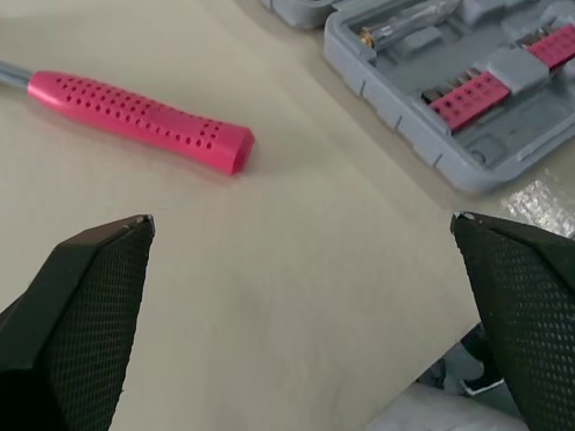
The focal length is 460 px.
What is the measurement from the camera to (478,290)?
0.095m

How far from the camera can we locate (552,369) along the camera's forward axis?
0.233 feet

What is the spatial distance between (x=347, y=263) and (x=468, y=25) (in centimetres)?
16.8

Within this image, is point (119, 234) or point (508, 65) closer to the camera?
point (119, 234)

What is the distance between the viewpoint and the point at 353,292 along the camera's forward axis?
0.180 metres

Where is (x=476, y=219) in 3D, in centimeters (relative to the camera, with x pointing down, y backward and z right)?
(0.1, -9.7, 4.0)

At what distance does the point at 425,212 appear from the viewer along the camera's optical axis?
7.86 inches

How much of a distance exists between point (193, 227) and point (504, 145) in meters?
0.149

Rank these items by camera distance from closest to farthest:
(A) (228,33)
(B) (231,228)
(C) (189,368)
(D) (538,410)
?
(D) (538,410) → (C) (189,368) → (B) (231,228) → (A) (228,33)

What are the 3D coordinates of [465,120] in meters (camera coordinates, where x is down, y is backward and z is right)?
(-0.044, -0.209, 0.082)

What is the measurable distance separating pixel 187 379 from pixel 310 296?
5.4 cm

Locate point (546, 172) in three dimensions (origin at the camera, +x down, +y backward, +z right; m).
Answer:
(-0.020, -0.220, 0.125)

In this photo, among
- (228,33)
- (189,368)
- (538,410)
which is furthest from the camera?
(228,33)

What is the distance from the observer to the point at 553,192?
21.6 centimetres

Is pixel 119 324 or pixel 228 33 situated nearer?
pixel 119 324

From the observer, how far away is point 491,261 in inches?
3.50

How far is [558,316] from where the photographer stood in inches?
2.72

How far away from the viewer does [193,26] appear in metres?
0.238

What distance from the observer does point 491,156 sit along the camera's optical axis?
210 mm

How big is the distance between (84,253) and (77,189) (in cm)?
12.5

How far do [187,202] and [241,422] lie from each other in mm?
86

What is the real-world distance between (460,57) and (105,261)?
0.229 m

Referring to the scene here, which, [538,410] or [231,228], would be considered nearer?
[538,410]
